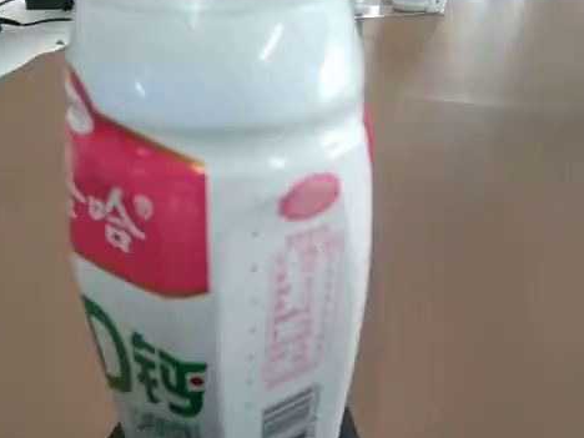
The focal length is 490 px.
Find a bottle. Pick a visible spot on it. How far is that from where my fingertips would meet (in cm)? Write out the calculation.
Where the fingertips would meet: at (241, 426), depth ≈ 15.6 cm
Bottle: at (219, 152), depth ≈ 6.3 cm
Forward = object depth - fingertip depth = 6.3 - 15.6 = -9.3 cm
Right of the fingertips ≈ 0.2 cm
Down from the fingertips ≈ -6.6 cm
Straight-line distance = √(forward² + right² + down²) = √((-9.3)² + 0.2² + (-6.6)²) = 11.4 cm
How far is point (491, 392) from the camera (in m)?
0.221
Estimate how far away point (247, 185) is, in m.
0.065
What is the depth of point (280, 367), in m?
0.086
